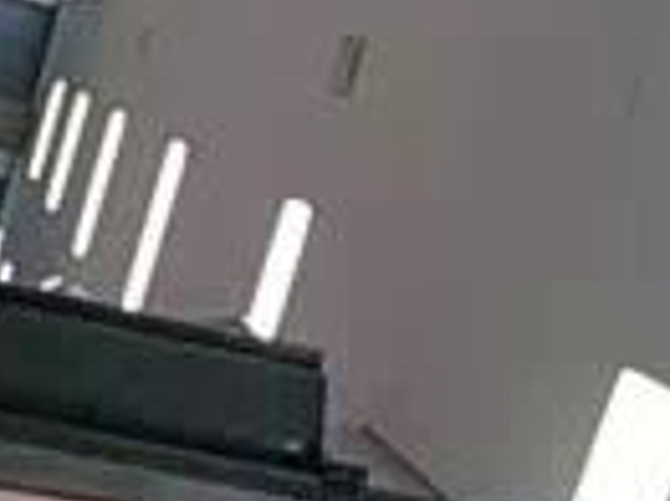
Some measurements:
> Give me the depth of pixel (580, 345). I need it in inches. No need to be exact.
106 inches.
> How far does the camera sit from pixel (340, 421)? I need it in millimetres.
3702 millimetres.
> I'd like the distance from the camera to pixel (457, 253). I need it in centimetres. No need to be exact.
331 centimetres.
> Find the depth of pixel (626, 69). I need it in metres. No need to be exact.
2.79 metres.
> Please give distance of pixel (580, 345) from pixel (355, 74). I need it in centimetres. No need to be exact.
197 centimetres.
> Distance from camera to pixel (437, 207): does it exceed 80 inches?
Yes.
